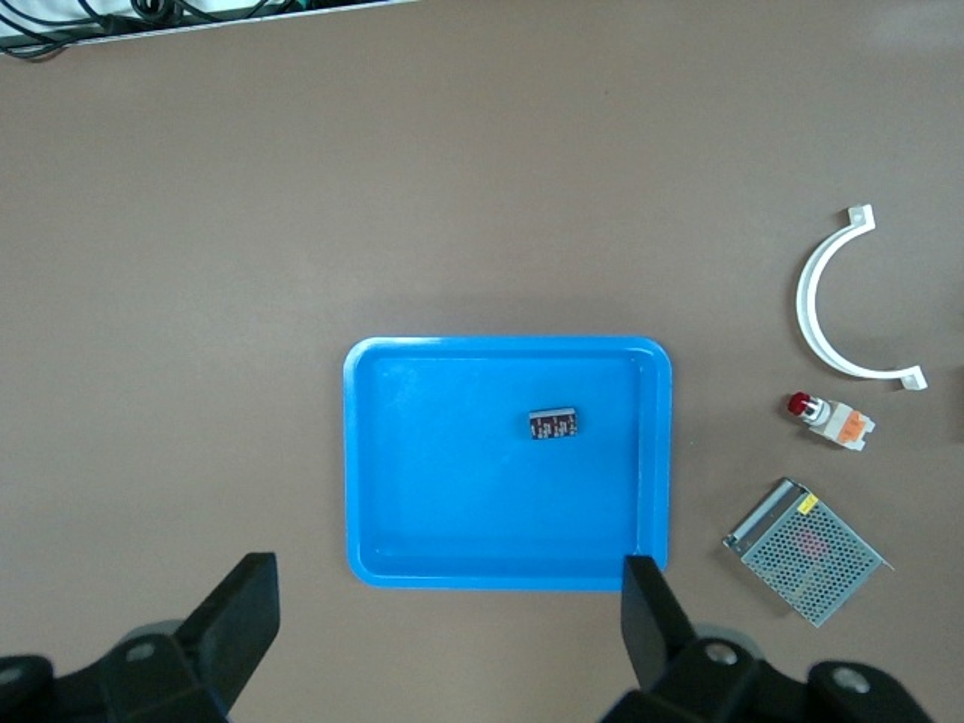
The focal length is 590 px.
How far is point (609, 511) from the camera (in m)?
0.63
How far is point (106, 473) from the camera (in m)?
0.64
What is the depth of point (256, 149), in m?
0.61
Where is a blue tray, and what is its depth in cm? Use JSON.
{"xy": [460, 500], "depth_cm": 62.9}
